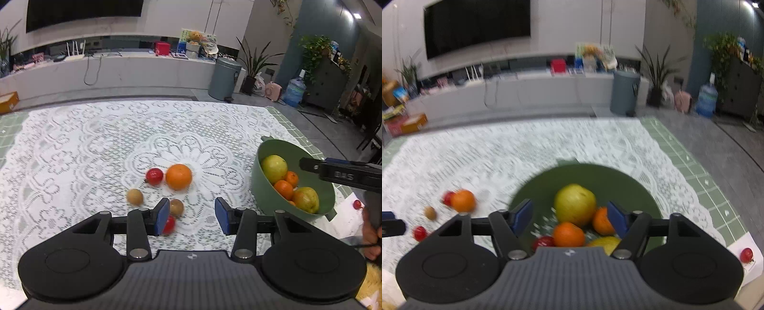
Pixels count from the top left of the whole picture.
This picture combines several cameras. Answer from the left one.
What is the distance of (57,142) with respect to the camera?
333 mm

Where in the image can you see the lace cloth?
(71, 143)

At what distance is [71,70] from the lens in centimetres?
119.5

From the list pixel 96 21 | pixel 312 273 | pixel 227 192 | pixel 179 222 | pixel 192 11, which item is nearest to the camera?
pixel 312 273

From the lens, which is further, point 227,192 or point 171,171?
point 227,192

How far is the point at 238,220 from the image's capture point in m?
0.10

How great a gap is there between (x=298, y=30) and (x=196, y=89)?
6.024ft

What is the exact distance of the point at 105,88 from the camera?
1456mm

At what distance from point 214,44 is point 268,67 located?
98.5cm

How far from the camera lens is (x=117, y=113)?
46.0 cm

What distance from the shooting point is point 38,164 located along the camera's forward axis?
0.904ft

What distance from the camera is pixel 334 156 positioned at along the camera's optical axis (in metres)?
1.51

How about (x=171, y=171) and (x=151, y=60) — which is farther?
(x=151, y=60)

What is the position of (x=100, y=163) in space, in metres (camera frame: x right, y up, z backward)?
(-0.181, -0.008, -0.323)

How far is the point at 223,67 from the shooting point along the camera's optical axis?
149.0 centimetres

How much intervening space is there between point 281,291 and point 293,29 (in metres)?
2.82

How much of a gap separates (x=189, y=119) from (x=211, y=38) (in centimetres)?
164.7

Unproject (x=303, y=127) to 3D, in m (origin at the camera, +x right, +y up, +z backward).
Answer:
(1.336, 0.385, -1.805)
